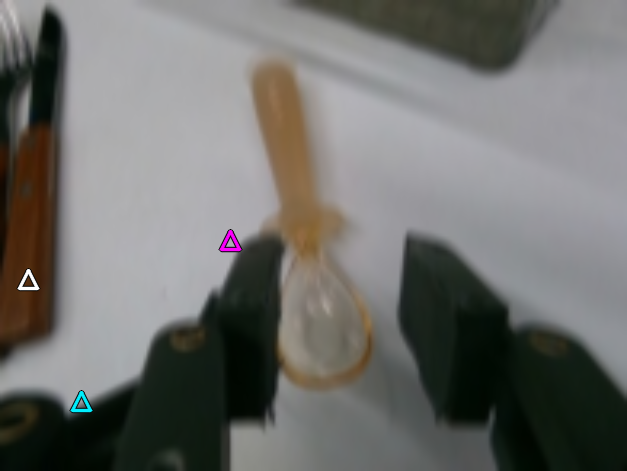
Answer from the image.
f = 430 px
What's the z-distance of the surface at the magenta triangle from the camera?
5.8 inches
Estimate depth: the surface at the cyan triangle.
5.1 inches
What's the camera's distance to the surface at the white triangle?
5.6 inches
